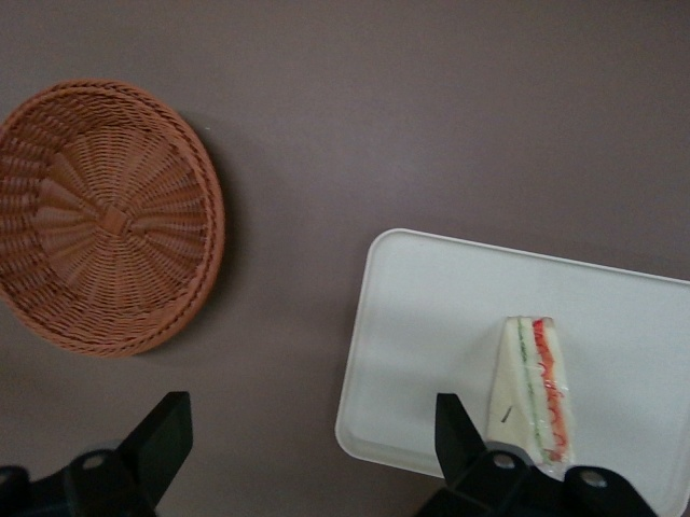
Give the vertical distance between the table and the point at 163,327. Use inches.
2.1 inches.
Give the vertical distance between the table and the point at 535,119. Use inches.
0.0 inches.
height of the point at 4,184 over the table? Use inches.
1.5 inches.
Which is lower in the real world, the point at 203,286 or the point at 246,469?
The point at 246,469.
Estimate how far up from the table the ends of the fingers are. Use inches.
12.0 inches.
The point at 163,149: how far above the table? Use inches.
0.6 inches.
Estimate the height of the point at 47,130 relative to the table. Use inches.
1.2 inches.
